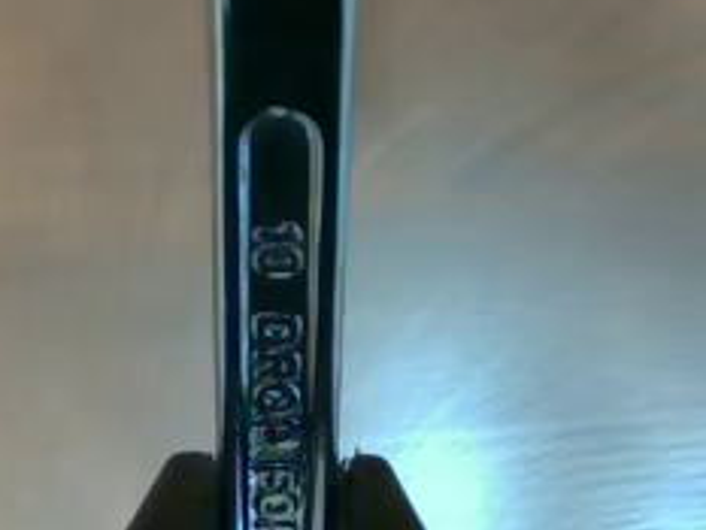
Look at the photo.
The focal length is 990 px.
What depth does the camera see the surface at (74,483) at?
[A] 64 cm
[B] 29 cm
[B]
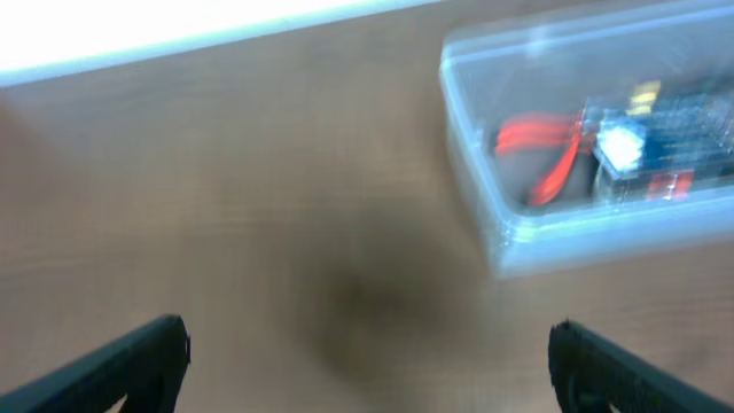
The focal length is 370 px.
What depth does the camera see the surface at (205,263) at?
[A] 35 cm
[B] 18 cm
[A]
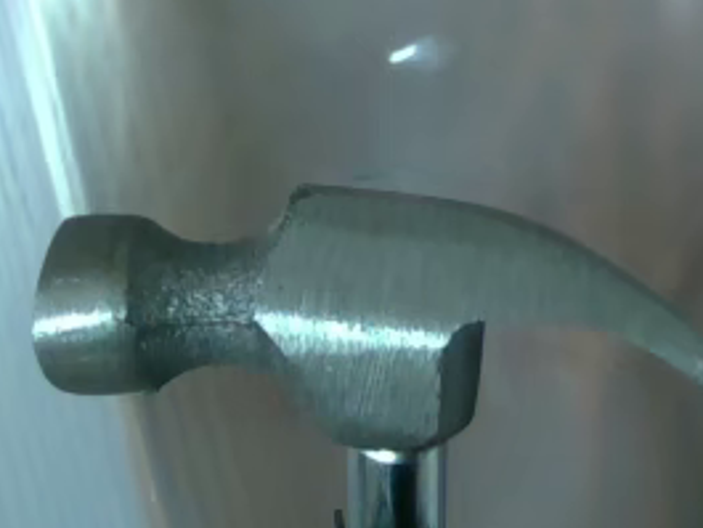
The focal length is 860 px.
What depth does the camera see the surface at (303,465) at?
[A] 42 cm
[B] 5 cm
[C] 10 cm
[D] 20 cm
[D]
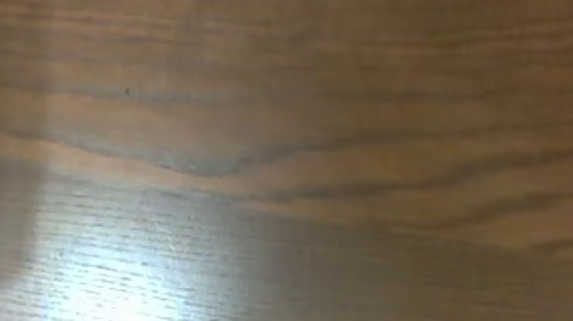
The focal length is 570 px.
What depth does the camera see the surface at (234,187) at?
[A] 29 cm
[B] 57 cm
[A]
